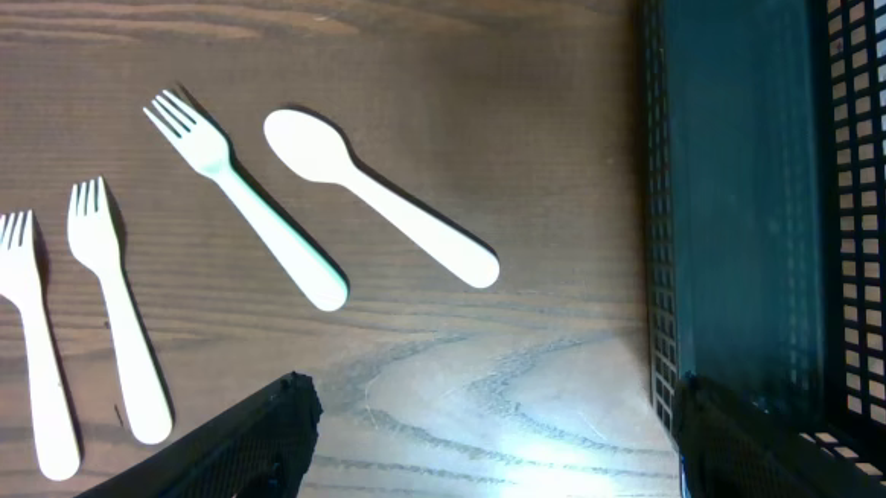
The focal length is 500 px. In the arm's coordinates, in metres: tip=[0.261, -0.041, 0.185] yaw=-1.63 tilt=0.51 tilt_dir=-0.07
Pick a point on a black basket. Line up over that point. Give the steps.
Black basket: at (810, 110)
Where the gripper would land: (486, 300)
Offset right in the picture: about 0.190 m
Offset up in the picture: about 0.113 m
Picture right, in the arm's axes = (cos(yaw), sin(yaw)) = (cos(-1.63), sin(-1.63)) = (-0.059, -0.998)
Picture up, in the arm's axes = (-sin(yaw), cos(yaw)) = (0.998, -0.059)
Move = offset right * picture right + offset up * picture up = 0.190 * (-0.059, -0.998) + 0.113 * (0.998, -0.059) = (0.102, -0.196) m
Goal = tip + move = (0.261, -0.041) + (0.102, -0.196) = (0.363, -0.237) m
Distance to move = sqrt(0.102^2 + (-0.196)^2) = 0.221 m
Lined up before moving (within 0.02 m)? 0.221 >= 0.02, so no
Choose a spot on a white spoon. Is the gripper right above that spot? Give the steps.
White spoon: at (306, 142)
Where the gripper would land: (486, 300)
Offset right in the picture: about -0.108 m
Offset up in the picture: about 0.092 m
Picture right, in the arm's axes = (cos(yaw), sin(yaw)) = (cos(-1.63), sin(-1.63)) = (-0.059, -0.998)
Picture up, in the arm's axes = (-sin(yaw), cos(yaw)) = (0.998, -0.059)
Move = offset right * picture right + offset up * picture up = -0.108 * (-0.059, -0.998) + 0.092 * (0.998, -0.059) = (0.098, 0.102) m
Goal = tip + move = (0.261, -0.041) + (0.098, 0.102) = (0.359, 0.061) m
Distance to move = sqrt(0.098^2 + 0.102^2) = 0.141 m
Lined up (within 0.02 m)? 0.141 >= 0.02, so no
